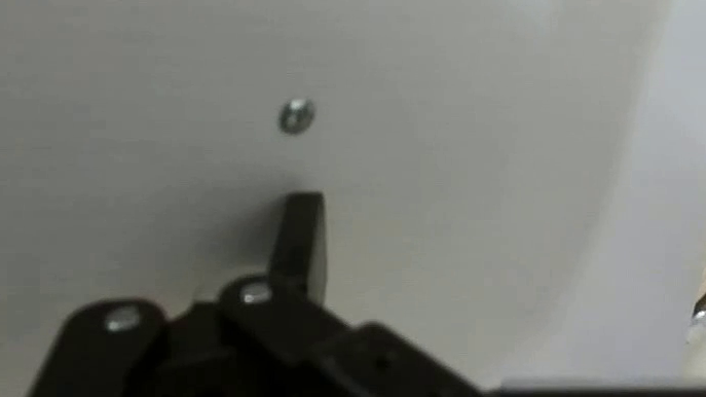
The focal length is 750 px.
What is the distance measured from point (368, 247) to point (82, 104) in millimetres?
79

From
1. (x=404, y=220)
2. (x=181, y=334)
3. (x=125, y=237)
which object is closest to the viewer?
(x=181, y=334)

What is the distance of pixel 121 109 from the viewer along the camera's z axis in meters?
0.123

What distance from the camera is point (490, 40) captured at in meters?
0.168

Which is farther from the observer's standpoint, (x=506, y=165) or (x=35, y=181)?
(x=506, y=165)

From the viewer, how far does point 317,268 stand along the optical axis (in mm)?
136

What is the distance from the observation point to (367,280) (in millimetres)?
183

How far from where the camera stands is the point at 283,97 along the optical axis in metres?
0.141

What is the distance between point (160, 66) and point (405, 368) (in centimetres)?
6.4

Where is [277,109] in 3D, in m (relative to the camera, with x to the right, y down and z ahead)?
(-0.014, -0.017, 0.141)

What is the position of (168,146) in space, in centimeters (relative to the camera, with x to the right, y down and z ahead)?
(-3.2, -0.9, 13.1)

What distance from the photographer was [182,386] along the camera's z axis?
114mm

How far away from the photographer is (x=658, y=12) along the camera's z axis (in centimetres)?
20.5

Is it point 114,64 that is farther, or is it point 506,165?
point 506,165

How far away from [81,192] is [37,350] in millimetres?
31

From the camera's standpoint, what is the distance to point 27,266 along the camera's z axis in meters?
0.127

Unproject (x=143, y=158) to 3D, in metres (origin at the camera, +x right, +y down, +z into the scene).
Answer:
(-0.035, -0.007, 0.130)

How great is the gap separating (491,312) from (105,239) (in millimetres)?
131

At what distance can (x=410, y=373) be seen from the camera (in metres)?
0.090

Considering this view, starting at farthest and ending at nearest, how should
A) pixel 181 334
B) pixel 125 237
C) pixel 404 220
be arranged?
pixel 404 220, pixel 125 237, pixel 181 334

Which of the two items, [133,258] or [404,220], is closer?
[133,258]

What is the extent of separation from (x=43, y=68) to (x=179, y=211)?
3.7 centimetres

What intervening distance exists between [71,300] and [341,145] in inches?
2.30
